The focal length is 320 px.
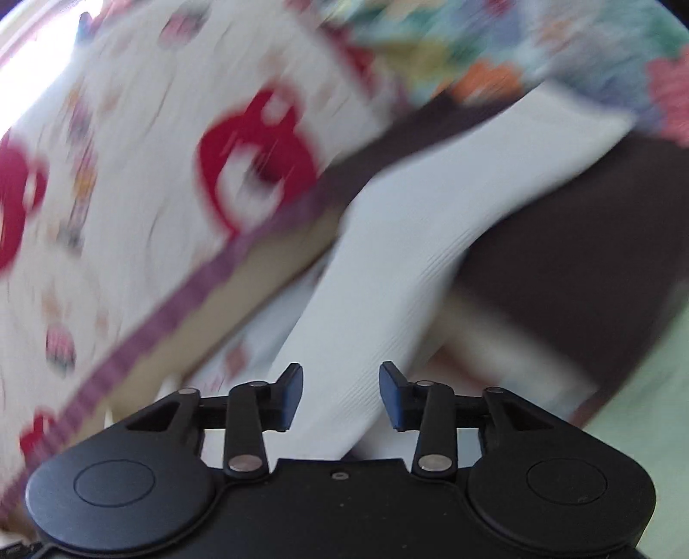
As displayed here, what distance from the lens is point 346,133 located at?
1.528 ft

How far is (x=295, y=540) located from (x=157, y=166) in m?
0.47

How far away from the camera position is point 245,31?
34.8 cm

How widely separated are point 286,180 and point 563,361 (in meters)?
0.42

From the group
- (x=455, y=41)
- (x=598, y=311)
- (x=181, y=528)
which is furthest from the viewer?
(x=455, y=41)

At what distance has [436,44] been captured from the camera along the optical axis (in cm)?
37.7

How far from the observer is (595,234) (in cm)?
12.1

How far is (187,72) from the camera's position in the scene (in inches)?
13.41

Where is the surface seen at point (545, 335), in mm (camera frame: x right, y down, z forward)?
(109, 20, 145)

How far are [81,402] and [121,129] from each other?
0.45 metres

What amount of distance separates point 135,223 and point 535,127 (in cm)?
48.8

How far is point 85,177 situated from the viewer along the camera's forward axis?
325mm

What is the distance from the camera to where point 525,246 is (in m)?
0.15

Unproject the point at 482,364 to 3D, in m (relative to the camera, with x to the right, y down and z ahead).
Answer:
(0.105, 0.049, 0.220)

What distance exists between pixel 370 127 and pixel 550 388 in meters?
0.46

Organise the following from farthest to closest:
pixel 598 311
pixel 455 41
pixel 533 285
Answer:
pixel 455 41
pixel 533 285
pixel 598 311

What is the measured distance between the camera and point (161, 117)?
349mm

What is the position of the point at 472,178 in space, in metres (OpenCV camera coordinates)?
(0.089, -0.082, 0.196)

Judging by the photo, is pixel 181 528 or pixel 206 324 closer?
pixel 181 528

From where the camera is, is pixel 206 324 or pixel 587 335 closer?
pixel 587 335

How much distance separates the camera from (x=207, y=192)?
0.41m

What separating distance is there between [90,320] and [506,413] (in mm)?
533
